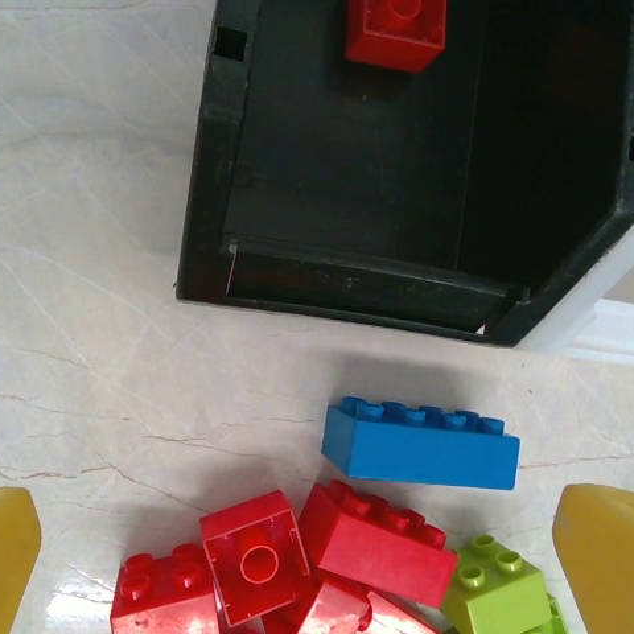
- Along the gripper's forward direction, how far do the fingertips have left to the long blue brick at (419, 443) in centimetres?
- 7.0 centimeters
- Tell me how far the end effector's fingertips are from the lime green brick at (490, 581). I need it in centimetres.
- 13.2 centimeters
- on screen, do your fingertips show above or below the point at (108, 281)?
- below
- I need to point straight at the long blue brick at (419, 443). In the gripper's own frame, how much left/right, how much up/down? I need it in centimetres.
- 4.3 centimeters to the right, 4.2 centimeters down
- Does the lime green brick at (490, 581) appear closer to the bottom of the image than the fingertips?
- yes
